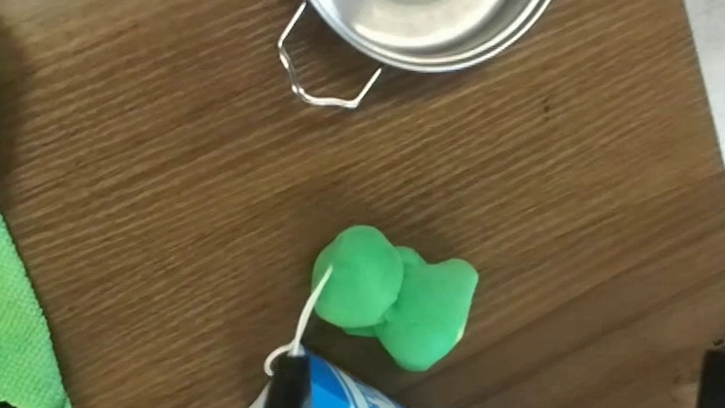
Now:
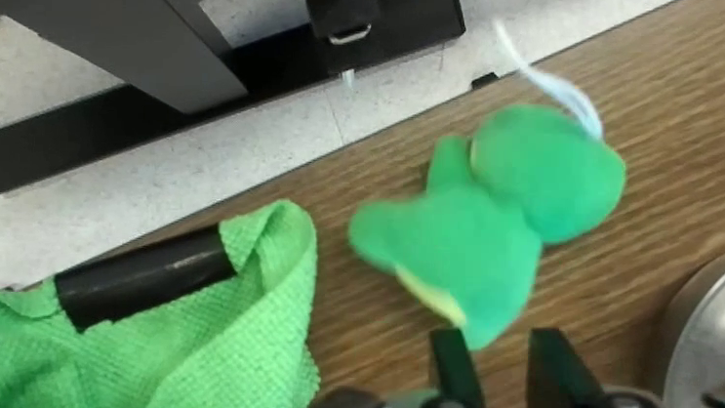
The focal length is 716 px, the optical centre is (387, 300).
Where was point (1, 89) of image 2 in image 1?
out of view
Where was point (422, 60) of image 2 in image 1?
out of view
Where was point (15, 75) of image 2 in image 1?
out of view
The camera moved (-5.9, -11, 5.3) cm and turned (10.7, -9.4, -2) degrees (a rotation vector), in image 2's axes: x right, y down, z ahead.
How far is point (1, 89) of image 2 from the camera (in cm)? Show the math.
In image 1: out of view, so can't triangulate
Depth ≈ 91.5 cm
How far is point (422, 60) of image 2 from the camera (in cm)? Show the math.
In image 1: out of view, so can't triangulate
Depth ≈ 90.6 cm
